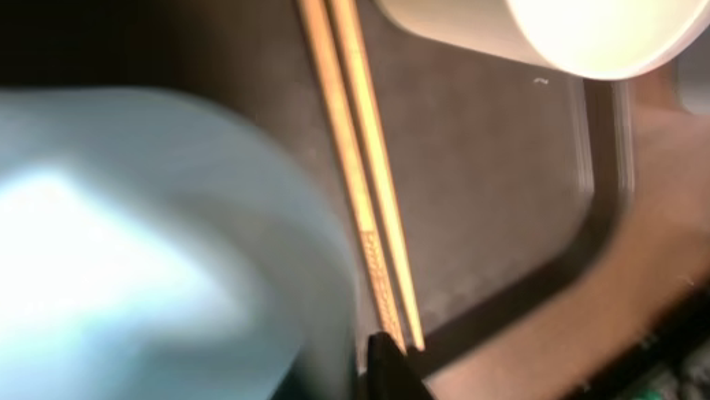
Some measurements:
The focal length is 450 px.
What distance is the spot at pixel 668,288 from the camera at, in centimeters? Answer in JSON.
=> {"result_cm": 29.1}
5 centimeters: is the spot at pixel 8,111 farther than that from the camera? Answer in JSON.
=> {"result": true}
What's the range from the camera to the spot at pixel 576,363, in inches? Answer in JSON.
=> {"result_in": 10.9}
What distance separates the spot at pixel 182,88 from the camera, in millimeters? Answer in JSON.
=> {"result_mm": 145}
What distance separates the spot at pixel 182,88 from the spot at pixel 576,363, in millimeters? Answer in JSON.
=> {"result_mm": 273}
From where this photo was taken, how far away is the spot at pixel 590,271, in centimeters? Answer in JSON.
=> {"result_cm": 23.9}
